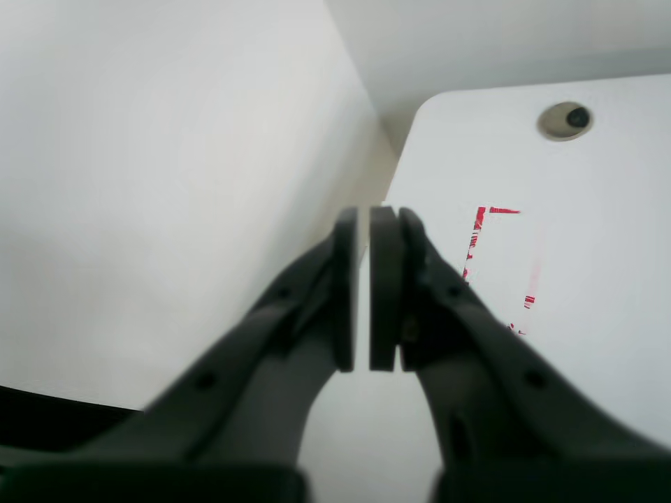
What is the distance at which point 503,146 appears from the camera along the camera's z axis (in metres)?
0.52

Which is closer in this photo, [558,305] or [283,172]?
[558,305]

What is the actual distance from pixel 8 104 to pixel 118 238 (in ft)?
0.50

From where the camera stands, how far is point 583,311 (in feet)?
1.22

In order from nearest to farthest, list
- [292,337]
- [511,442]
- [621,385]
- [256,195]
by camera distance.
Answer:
[511,442], [292,337], [621,385], [256,195]

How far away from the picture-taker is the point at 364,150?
2.287ft

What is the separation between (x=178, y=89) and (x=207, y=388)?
0.48 meters

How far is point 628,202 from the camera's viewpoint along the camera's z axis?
0.40 metres

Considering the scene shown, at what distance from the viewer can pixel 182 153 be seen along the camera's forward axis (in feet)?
1.59

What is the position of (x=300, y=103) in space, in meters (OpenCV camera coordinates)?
(-0.052, -0.225, 0.588)

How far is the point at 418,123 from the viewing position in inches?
24.16

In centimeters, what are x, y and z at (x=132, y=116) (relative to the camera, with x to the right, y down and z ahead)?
(-21.9, -14.7, 43.8)

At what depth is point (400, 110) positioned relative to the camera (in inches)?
27.46

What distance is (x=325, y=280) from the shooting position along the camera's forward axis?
92 millimetres

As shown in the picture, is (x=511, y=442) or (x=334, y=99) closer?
(x=511, y=442)

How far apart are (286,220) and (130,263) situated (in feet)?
0.75

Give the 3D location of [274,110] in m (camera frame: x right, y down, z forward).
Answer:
(-0.086, -0.203, 0.561)

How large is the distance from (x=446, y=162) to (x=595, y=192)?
20.3 centimetres

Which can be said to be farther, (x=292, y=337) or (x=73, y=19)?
(x=73, y=19)

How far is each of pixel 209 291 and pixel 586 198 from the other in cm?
50.3

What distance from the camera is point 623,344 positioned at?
0.34 meters

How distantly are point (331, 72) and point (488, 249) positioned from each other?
37.9cm

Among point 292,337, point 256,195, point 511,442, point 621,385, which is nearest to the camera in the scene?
point 511,442
